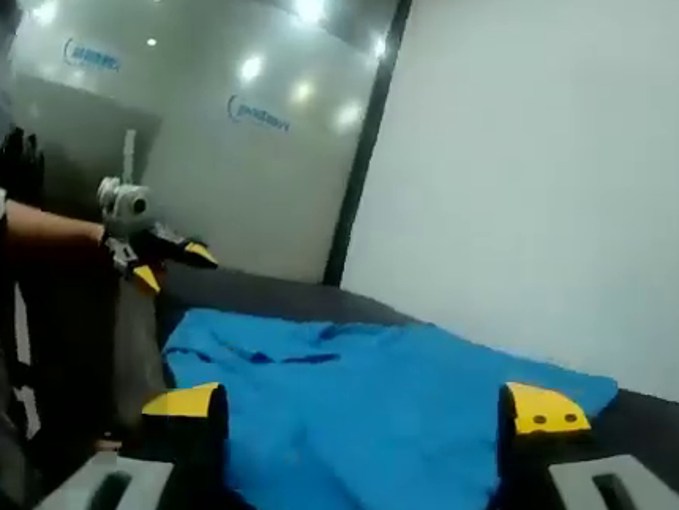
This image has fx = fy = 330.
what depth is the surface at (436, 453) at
0.21 m.
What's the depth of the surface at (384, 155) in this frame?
1.22 m.
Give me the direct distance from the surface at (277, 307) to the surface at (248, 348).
0.29 m.
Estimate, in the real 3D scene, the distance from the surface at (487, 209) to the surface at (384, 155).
0.53 m.
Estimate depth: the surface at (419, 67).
1.14 m.
